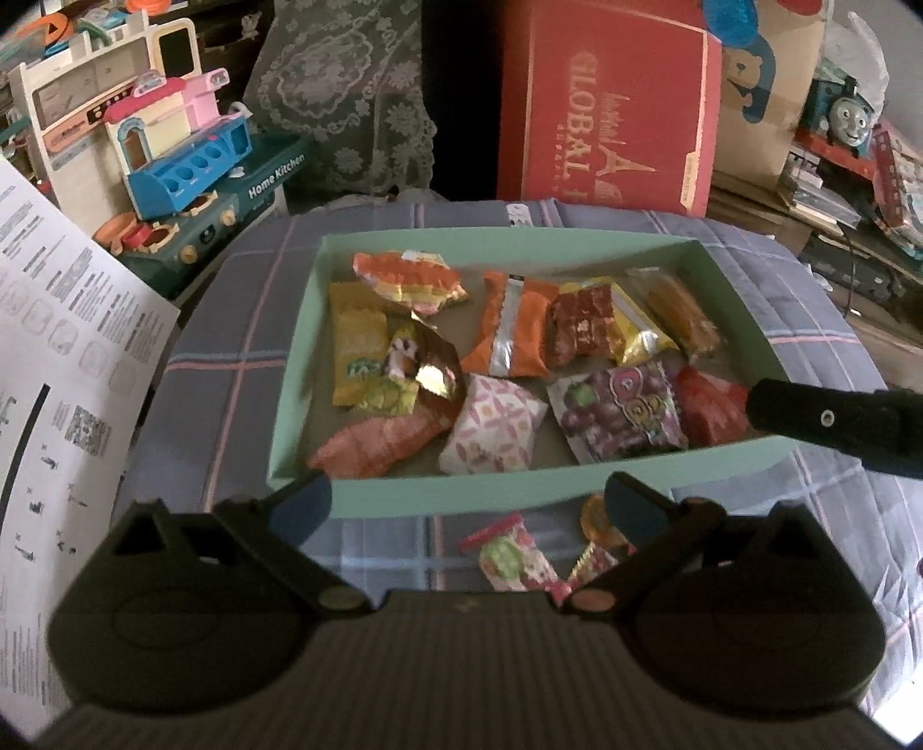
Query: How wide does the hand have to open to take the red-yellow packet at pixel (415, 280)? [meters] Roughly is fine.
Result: About 0.04 m, judging by the image.
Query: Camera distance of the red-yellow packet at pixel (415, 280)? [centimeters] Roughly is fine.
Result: Maybe 32 cm.
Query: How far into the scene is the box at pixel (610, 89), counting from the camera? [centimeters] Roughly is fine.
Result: Around 50 cm.
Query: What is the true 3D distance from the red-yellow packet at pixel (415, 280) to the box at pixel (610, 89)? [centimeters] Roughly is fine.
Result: It's about 46 cm.
